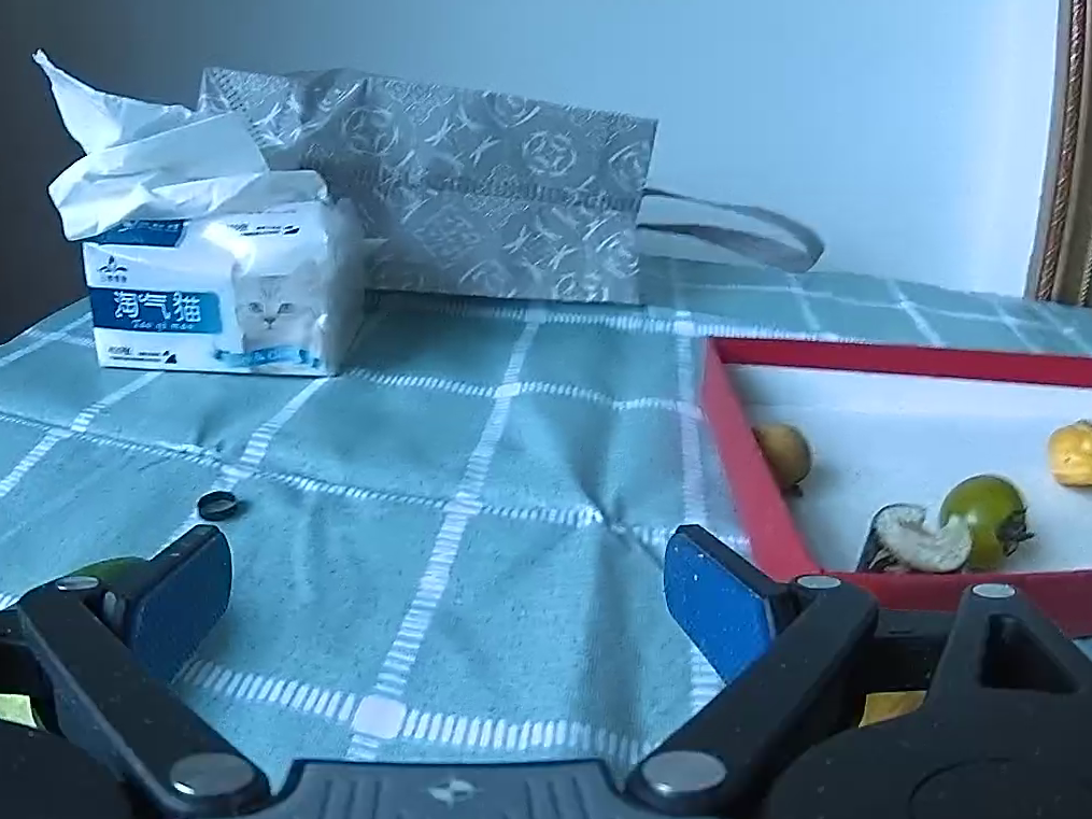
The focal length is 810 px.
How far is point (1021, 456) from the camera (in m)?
0.314
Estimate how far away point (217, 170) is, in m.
0.379
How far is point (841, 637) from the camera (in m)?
0.080
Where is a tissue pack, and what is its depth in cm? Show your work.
Pixel: (264, 291)
Edge pixels: (221, 215), (221, 371)
Apparent size = 371 − 215 = 156 px
Actual size ≈ 7.7 cm
Distance = focal length × actual size ÷ apparent size = 810 × 7.7 ÷ 156 = 40.0 cm
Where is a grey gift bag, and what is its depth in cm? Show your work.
Pixel: (485, 193)
Edge pixels: (492, 296), (522, 98)
Apparent size = √((522 − 492)² + (296 − 98)²) = 200 px
Actual size ≈ 12.0 cm
Distance = focal length × actual size ÷ apparent size = 810 × 12.0 ÷ 200 = 48.6 cm
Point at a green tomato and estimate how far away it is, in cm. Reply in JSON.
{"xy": [993, 509], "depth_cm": 23.0}
